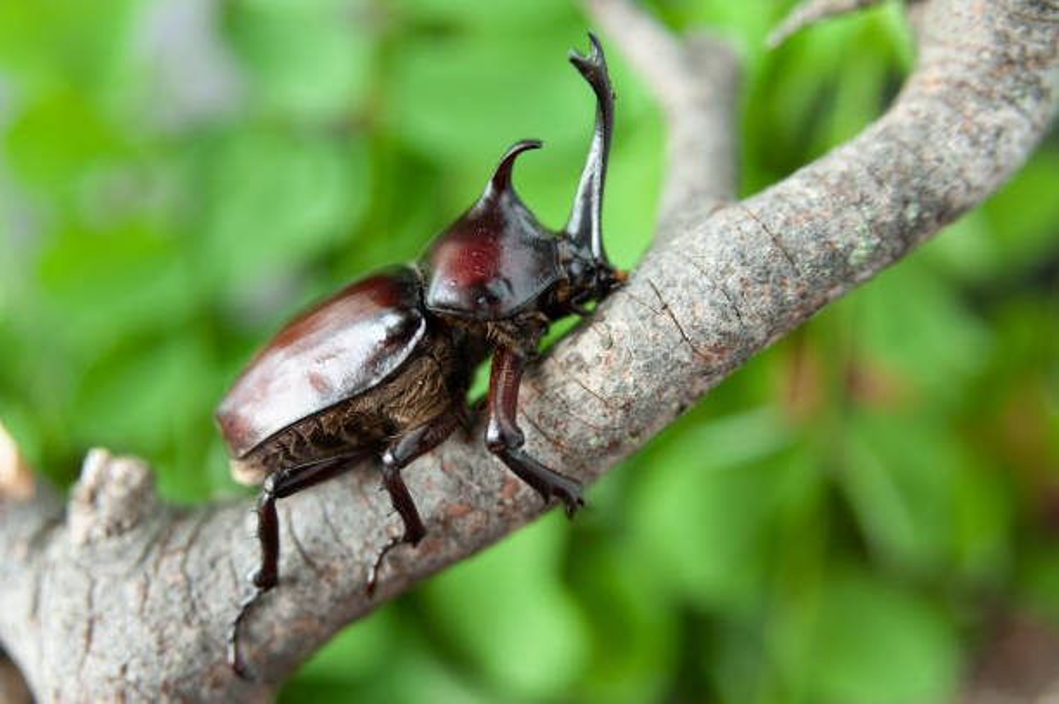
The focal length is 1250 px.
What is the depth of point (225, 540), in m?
0.12
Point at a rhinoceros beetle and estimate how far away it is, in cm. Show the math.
Position in the image: (419, 352)
Opposite edges: (232, 621), (611, 128)
Size in pixels = √((611 − 232)² + (621 − 128)²) = 622 px
Real size ≈ 6.0 cm
Depth = focal length × real size ÷ size in pixels = 1250 × 6.0 ÷ 622 = 12.1 cm
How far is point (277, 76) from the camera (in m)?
0.18
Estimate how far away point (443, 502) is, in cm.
11.3
